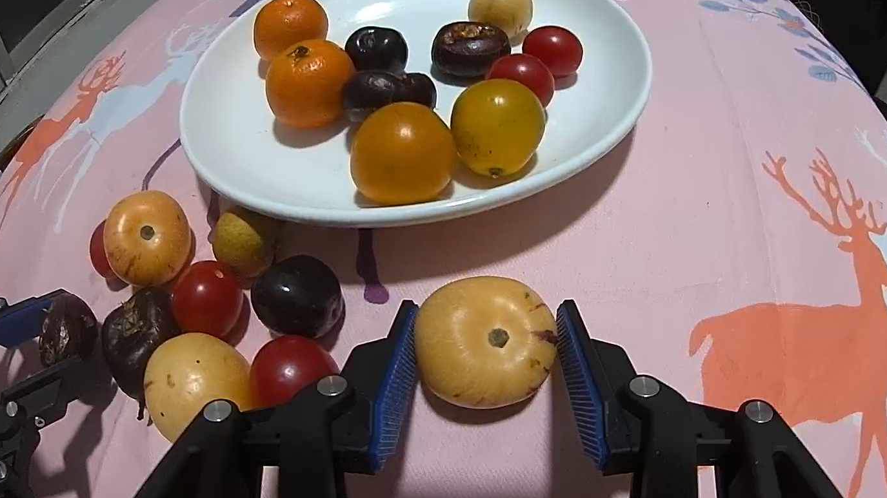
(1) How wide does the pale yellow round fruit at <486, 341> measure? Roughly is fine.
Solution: about 4 centimetres
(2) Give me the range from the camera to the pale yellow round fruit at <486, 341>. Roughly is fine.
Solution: about 10 centimetres
